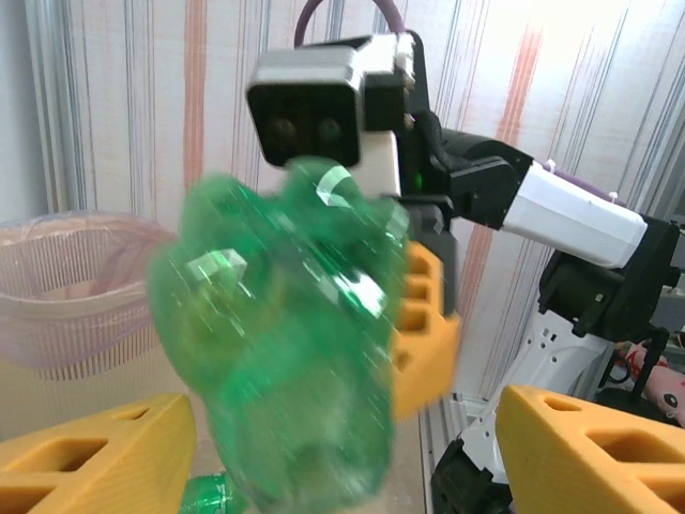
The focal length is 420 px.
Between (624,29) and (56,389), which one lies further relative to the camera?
(624,29)

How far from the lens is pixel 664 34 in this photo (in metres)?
0.604

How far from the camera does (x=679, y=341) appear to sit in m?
1.144

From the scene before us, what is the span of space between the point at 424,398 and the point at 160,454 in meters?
0.092

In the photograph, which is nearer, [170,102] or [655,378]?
[170,102]

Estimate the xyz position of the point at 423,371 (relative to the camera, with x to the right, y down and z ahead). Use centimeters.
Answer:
(2.8, 3.8, 13.7)

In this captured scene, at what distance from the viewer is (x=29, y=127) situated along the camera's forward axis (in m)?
0.760

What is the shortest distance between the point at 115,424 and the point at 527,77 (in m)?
0.725

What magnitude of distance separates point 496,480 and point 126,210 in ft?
2.445

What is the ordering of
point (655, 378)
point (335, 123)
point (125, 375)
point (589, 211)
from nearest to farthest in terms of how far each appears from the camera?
point (335, 123), point (589, 211), point (125, 375), point (655, 378)

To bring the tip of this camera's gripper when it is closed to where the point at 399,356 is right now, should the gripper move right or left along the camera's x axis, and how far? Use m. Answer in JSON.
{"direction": "right", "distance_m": 0.019}

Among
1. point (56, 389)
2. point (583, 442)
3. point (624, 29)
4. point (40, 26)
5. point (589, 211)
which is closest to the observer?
point (583, 442)

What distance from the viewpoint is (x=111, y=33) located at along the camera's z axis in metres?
0.686

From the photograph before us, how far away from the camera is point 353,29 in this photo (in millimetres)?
645

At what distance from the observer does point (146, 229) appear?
0.637 m

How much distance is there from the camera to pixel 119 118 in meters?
0.733

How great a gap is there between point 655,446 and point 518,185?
0.846 ft

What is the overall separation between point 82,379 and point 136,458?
0.461 metres

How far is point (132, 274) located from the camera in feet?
2.173

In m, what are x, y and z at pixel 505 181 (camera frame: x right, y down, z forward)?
(0.113, -0.049, 0.281)

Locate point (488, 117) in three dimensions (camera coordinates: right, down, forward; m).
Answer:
(0.242, -0.220, 0.667)

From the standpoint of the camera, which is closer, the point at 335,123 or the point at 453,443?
the point at 335,123

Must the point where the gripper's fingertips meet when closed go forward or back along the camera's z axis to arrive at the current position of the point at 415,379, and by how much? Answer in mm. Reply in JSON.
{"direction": "forward", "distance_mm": 41}

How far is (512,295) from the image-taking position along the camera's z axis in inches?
29.66

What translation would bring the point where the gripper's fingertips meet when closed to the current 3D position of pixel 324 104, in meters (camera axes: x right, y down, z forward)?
(-0.006, -0.089, 0.060)

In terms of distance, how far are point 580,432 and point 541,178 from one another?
0.920 feet

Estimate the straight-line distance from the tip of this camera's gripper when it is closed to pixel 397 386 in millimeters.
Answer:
39
